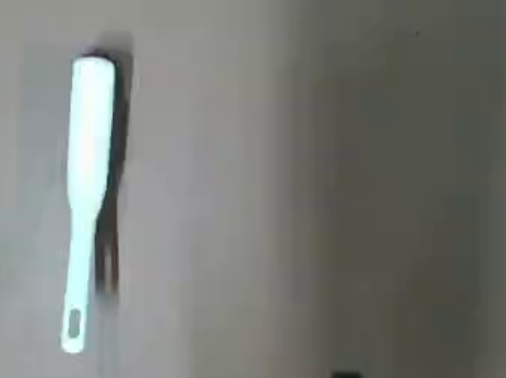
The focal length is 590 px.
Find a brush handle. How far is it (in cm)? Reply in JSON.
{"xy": [81, 228], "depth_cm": 58.2}
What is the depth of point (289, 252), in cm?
61.4
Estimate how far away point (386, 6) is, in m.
0.568
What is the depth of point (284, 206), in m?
0.605
